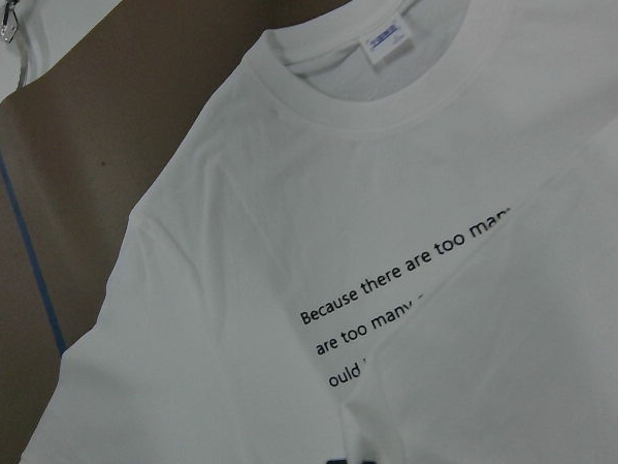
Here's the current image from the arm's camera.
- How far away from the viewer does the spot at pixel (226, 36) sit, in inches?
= 14.5
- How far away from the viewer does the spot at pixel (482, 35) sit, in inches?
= 11.3
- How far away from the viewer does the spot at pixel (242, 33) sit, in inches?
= 14.2
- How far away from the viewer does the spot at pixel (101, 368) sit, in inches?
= 16.3
